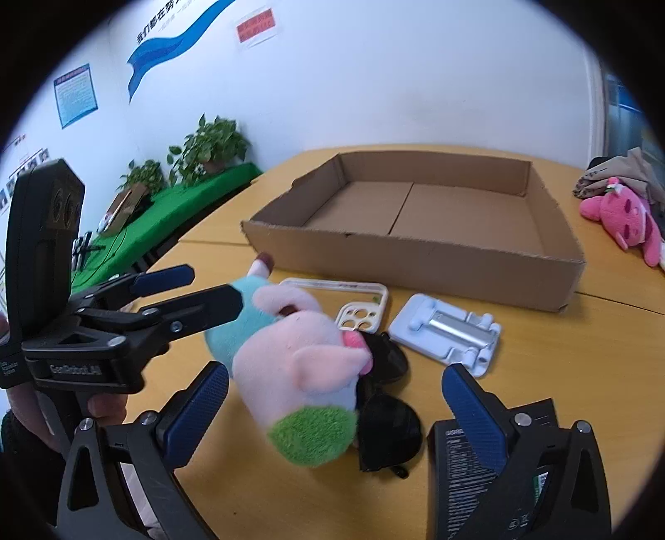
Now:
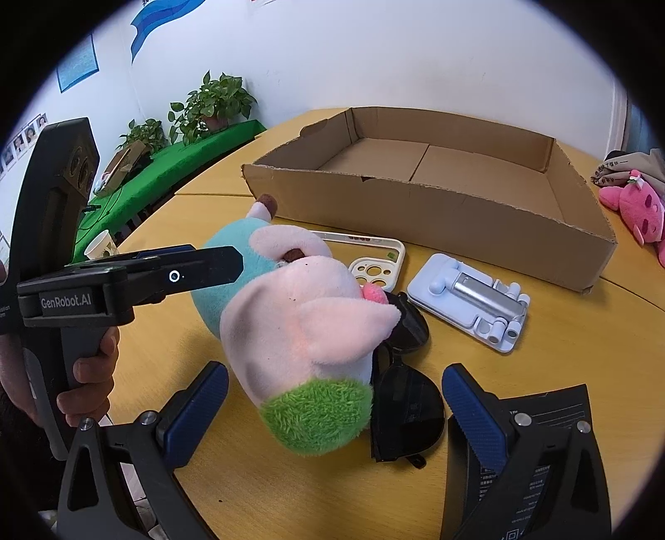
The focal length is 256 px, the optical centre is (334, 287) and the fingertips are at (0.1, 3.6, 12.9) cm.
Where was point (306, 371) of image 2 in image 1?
[300, 400]
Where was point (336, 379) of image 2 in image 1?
[324, 405]
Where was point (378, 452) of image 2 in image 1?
[363, 463]
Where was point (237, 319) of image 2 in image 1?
[246, 363]
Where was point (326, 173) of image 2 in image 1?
[314, 230]
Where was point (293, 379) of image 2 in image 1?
[291, 406]
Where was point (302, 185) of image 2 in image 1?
[295, 241]
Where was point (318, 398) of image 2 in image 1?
[310, 420]
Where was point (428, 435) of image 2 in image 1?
[408, 451]
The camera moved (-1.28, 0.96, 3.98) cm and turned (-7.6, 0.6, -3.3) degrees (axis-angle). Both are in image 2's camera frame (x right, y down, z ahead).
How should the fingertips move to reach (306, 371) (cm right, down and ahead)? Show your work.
In image 1: (300, 400)
Lens distortion: too large to triangulate
Estimated depth ≈ 11.2 cm
Right of the camera ≈ -1.3 cm
Down from the camera ≈ 3.9 cm
Offset = (right, down, depth) - fingertips = (-1.3, 3.9, 11.2) - (0.1, 3.6, 12.9) = (-1.4, 0.3, -1.7) cm
Would closing now pinch that exact spot? yes
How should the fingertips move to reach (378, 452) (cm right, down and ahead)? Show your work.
In image 1: (363, 463)
Lens distortion: too large to triangulate
Estimated depth ≈ 12.4 cm
Right of the camera ≈ 2.5 cm
Down from the camera ≈ 9.6 cm
Offset = (right, down, depth) - fingertips = (2.5, 9.6, 12.4) - (0.1, 3.6, 12.9) = (2.4, 6.0, -0.5) cm
Would closing now pinch that exact spot? no
